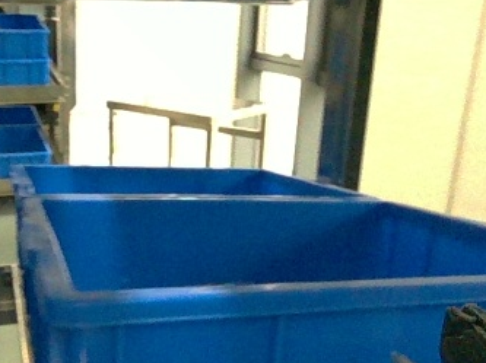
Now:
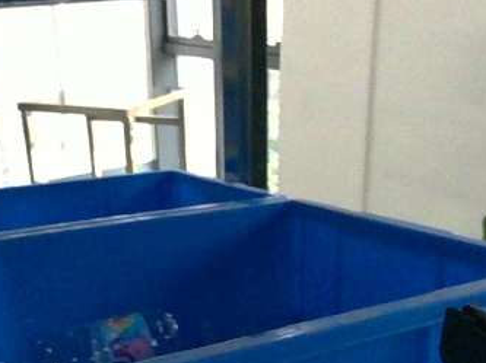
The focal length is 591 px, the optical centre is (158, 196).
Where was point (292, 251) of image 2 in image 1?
[381, 248]
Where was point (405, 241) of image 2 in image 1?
out of view
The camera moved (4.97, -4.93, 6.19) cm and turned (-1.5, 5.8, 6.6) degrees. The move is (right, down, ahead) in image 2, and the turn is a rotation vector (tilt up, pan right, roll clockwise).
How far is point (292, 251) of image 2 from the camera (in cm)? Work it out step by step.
Same point in image 1: (381, 248)
Lens distortion: small
Corrected for the turn = (381, 248) rotated by (1.5, -5.8, -6.6) degrees = (318, 209)
Parallax in y = 209 - 251 = -42 px
Pixels from centre = 209 - 196 = 13 px
Depth = (focal length * move down - pixels from centre * move ahead) / parallax = (591 * (-4.93) - 13 * 6.19) / (-42) = (-2913.63 - 80.47) / (-42) = -2994.1 / (-42) = 71.3 cm
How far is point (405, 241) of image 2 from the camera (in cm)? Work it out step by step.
Same point in image 1: out of view, so can't triangulate
Estimated depth: about 55.3 cm
